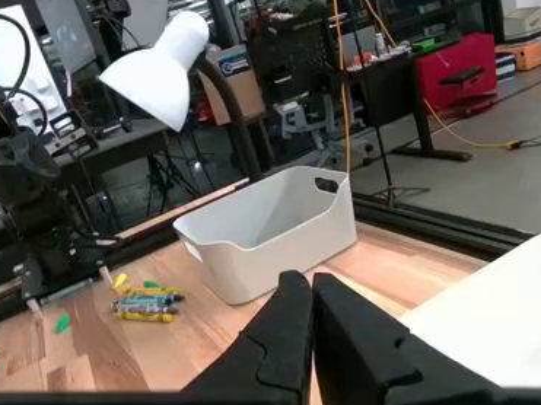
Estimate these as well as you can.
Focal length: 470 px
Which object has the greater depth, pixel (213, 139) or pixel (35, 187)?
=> pixel (213, 139)
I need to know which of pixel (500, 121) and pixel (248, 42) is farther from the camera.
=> pixel (500, 121)
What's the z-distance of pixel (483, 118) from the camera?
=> 3.84 m
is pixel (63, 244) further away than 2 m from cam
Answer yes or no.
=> no
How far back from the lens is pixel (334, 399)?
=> 0.08 m
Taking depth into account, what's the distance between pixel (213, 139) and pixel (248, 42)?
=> 1.05 m
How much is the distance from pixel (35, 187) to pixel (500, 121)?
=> 3.73 m
